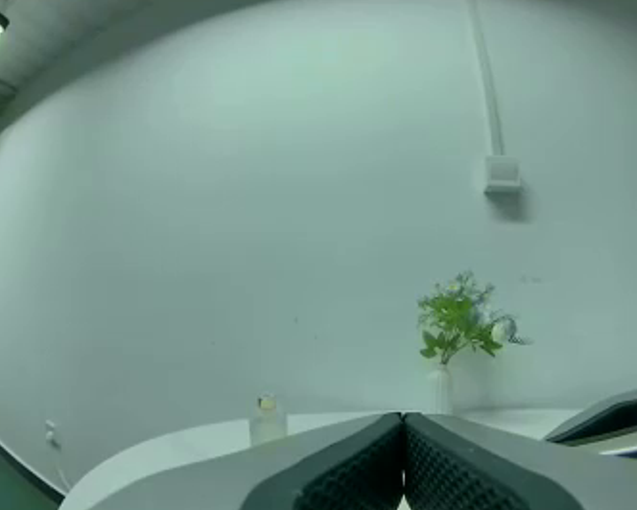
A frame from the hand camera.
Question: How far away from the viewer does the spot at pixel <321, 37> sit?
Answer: The distance from the camera to the spot at pixel <321, 37> is 93.2 cm.

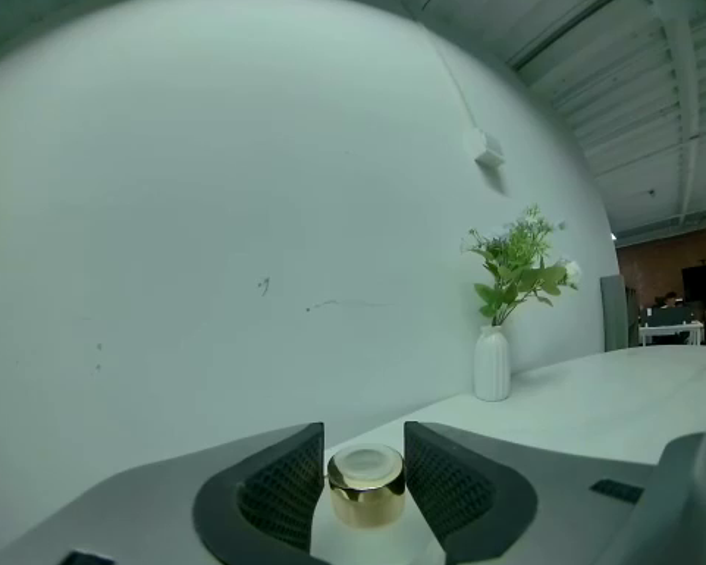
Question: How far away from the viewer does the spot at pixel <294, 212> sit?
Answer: The distance from the camera to the spot at pixel <294, 212> is 32.8 cm.

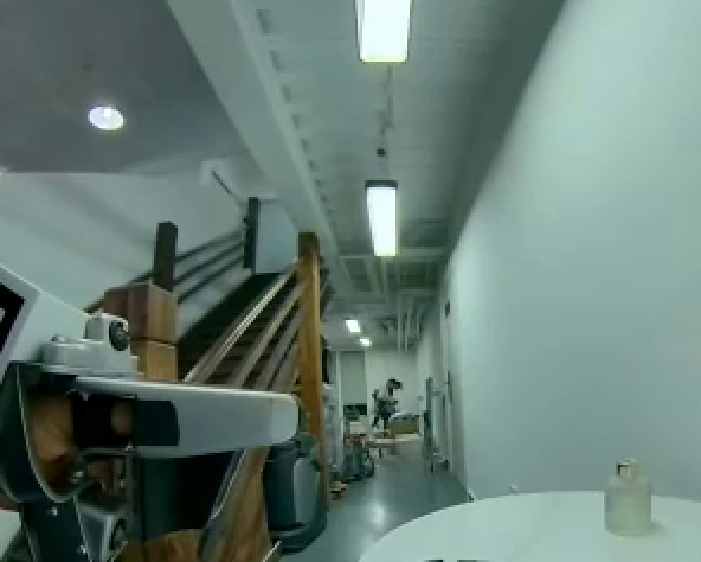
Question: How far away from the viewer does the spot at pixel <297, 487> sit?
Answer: The distance from the camera to the spot at pixel <297, 487> is 214.8 cm.

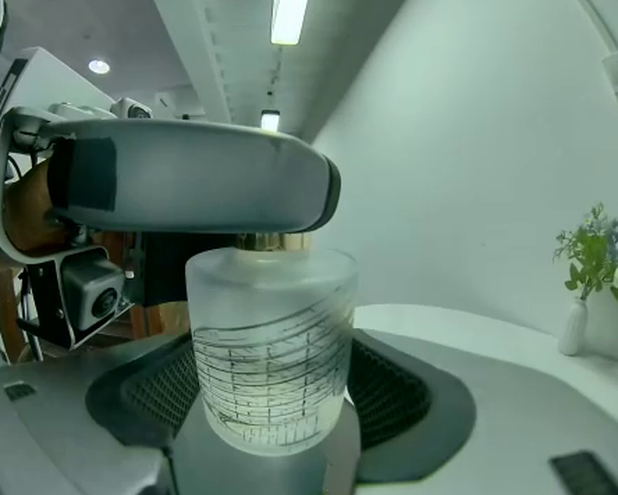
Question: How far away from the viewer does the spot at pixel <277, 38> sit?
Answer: The distance from the camera to the spot at pixel <277, 38> is 98.4 cm.

